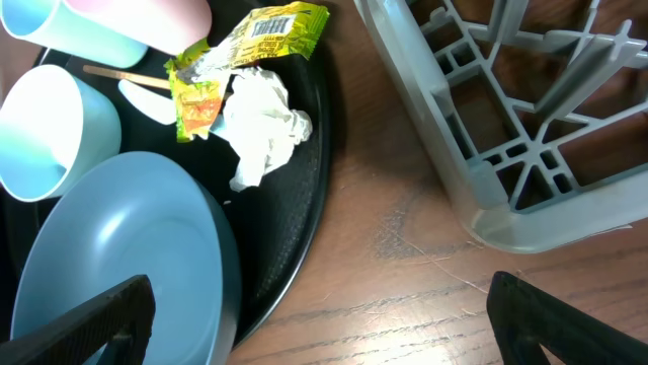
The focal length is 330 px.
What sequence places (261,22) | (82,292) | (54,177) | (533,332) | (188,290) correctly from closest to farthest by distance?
(533,332) → (261,22) → (188,290) → (82,292) → (54,177)

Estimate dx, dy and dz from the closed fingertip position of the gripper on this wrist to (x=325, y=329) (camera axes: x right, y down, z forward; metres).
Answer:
(0.003, 0.065, 0.126)

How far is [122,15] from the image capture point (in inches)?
8.01

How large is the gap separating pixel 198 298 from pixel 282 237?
0.278 ft

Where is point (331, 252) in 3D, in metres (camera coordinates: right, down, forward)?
(0.007, 0.049, 0.224)

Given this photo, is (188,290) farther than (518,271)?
Yes

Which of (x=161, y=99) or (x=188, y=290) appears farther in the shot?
(x=161, y=99)

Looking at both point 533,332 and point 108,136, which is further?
point 108,136

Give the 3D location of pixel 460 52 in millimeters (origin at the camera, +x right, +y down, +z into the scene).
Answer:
(84, -77, 196)

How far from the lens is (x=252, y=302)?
231mm

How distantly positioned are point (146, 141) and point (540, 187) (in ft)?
0.988

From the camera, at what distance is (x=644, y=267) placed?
0.165 meters

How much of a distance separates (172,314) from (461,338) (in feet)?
0.689

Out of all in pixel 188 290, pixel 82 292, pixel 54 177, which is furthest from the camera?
pixel 54 177

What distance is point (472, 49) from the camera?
19.0 cm

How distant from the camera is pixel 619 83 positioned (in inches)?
6.85

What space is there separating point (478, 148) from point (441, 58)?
0.193 feet

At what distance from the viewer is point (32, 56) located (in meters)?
0.377

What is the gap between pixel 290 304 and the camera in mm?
231

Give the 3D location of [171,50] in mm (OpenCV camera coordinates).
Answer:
(-117, -102, 256)

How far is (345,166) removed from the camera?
8.88 inches

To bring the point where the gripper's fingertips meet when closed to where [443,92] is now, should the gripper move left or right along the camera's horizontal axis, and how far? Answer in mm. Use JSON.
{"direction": "right", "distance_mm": 44}

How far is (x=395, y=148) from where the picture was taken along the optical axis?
0.705ft

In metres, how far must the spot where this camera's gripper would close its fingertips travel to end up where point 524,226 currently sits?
0.122

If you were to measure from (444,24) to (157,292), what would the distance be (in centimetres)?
28.9

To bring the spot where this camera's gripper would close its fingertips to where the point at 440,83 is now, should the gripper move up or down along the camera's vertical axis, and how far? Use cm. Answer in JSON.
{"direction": "up", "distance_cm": 6.9}

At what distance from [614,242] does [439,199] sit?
0.290 feet
